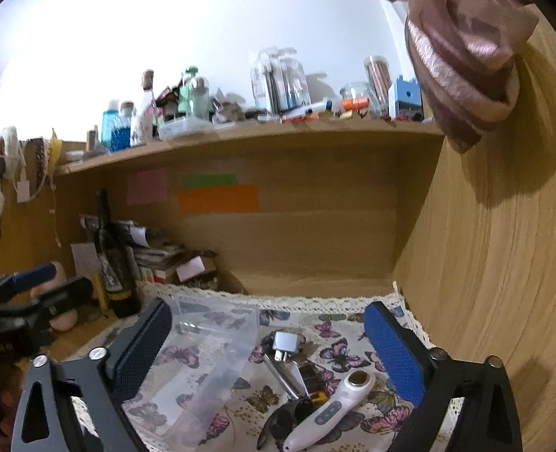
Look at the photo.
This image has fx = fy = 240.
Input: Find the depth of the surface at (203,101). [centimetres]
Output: 40.9 cm from the camera.
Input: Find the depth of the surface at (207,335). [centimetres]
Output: 39.0 cm from the camera.
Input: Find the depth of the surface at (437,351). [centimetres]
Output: 6.4 cm from the camera.
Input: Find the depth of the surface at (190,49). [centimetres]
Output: 49.5 cm from the camera.
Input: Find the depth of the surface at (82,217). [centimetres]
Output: 45.3 cm from the camera.
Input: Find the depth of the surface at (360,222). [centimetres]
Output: 51.2 cm from the camera.
